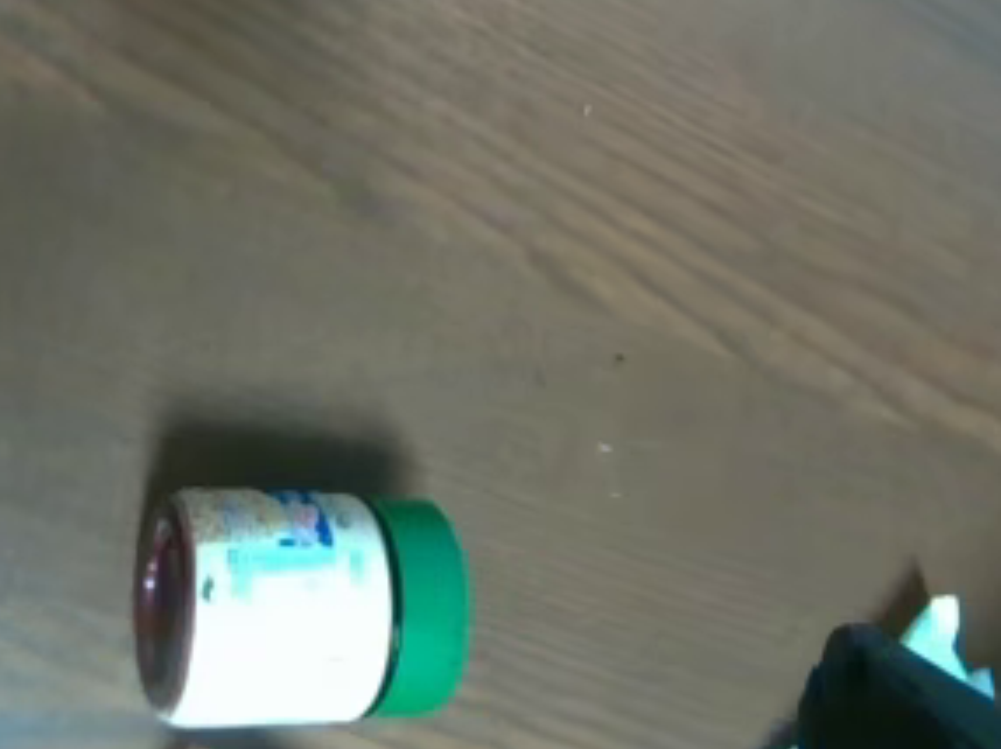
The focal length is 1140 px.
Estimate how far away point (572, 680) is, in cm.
41.6
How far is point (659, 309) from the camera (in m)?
0.457
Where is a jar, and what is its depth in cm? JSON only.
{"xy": [302, 586], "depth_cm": 31.0}
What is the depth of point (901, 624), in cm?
48.2
